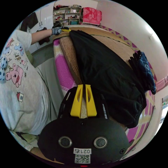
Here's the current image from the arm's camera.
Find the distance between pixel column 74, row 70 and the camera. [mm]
Looks like 240mm.
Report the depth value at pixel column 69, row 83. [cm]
22.0cm from the camera.
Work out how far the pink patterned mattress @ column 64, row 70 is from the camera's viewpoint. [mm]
Looks like 242mm.
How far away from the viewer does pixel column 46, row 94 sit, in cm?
Roughly 27.0cm.
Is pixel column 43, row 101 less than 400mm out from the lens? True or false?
True.
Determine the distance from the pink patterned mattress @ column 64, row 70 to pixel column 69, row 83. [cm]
Best guess: 8.4cm.
